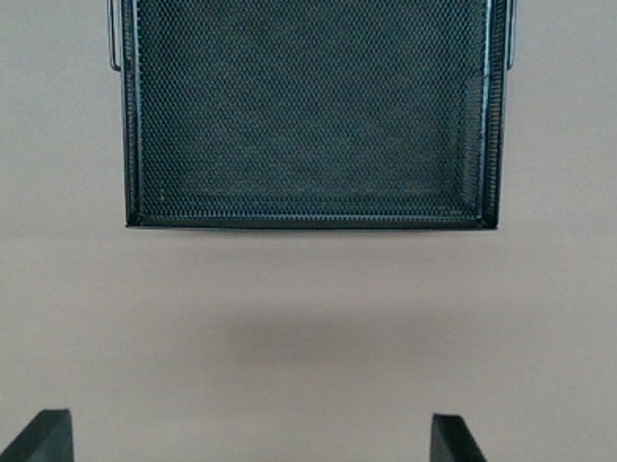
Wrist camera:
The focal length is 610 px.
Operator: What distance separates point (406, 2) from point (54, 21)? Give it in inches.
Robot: Somewhere around 12.1 in.
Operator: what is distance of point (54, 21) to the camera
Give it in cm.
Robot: Looks like 51.9 cm.
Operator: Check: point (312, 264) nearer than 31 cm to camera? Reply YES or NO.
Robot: NO
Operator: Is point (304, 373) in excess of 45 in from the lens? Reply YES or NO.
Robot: NO
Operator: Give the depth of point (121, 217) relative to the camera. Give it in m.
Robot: 0.551 m, roughly.
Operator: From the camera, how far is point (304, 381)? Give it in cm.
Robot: Roughly 58.3 cm.
